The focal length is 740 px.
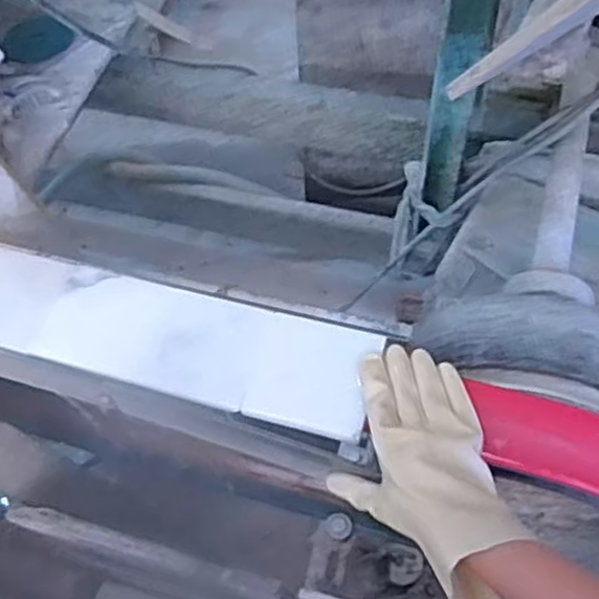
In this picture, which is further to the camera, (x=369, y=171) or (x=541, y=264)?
(x=369, y=171)

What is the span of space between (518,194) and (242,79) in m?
0.538

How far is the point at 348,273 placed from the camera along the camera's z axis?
1.617 metres

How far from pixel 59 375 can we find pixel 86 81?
1.499 feet

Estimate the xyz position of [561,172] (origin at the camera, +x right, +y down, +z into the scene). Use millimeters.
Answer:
(325, -157, 940)

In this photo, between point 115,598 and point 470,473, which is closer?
point 470,473

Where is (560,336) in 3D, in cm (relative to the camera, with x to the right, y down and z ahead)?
(23.3, 3.3, 67.2)

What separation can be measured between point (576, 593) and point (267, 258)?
1.297m

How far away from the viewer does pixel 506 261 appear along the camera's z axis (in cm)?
102.6

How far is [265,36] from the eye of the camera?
2359 mm

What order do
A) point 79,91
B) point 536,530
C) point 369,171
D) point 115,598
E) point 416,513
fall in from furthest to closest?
point 369,171
point 115,598
point 79,91
point 536,530
point 416,513

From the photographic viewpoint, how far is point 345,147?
131.5cm

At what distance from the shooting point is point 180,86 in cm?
134.1

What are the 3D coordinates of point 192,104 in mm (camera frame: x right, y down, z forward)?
(-198, -360, 1377)

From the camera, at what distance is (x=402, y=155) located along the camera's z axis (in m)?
1.286

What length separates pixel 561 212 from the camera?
0.912 meters

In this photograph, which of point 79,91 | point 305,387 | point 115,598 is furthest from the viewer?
point 115,598

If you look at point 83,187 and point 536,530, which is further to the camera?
point 83,187

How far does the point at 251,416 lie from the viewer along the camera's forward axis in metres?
0.627

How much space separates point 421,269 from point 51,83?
62.8 centimetres

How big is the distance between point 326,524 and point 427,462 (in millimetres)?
341

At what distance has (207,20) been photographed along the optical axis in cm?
230.9

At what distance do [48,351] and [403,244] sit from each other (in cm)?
65.9
